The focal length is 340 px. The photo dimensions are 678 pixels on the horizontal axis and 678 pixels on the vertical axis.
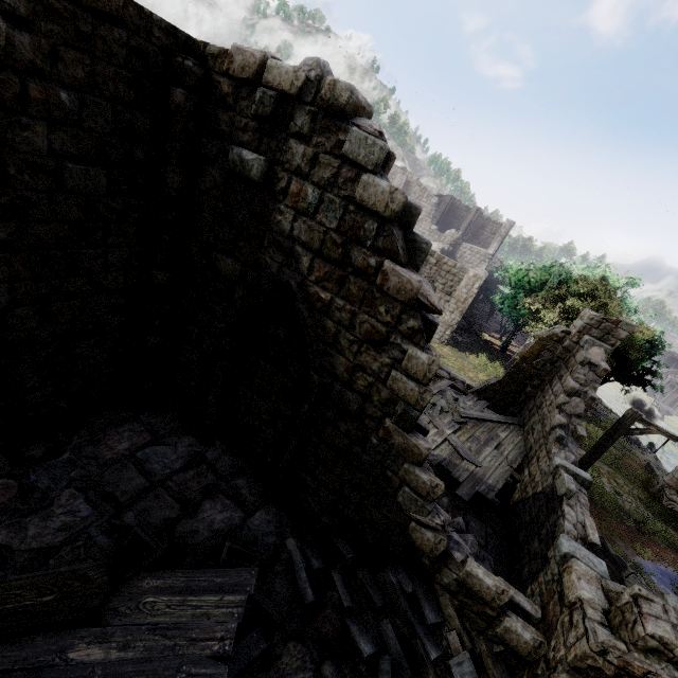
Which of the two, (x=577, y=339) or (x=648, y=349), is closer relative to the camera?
(x=577, y=339)

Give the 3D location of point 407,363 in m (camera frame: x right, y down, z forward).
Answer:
(0.98, 0.36, 4.89)

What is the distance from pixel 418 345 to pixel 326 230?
7.01ft

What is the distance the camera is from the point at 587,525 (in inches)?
277

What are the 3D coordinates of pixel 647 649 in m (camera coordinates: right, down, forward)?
(3.83, 3.85, 4.20)

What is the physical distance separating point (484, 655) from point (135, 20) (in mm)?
10131

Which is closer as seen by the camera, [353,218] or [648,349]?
[353,218]

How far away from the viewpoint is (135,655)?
383 centimetres

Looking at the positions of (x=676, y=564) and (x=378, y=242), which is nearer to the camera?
(x=378, y=242)

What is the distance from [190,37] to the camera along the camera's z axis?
5016 millimetres

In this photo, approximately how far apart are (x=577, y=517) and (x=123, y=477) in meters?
9.06

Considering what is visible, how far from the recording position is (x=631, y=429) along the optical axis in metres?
11.2

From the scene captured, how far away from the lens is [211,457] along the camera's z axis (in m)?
7.09

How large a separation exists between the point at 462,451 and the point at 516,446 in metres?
2.11

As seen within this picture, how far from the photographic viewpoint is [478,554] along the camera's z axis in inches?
279

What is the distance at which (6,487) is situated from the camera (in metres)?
5.36

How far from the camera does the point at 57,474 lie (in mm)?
5781

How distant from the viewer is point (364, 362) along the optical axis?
5.21 meters

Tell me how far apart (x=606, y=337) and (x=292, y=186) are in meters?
12.0

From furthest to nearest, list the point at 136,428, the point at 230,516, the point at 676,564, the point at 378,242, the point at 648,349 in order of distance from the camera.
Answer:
the point at 648,349 > the point at 676,564 > the point at 136,428 > the point at 230,516 > the point at 378,242

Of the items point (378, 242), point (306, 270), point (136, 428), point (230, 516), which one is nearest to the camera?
point (378, 242)

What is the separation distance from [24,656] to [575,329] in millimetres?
14997

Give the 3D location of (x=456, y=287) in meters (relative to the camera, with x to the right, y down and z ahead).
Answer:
(8.67, -3.81, 25.11)
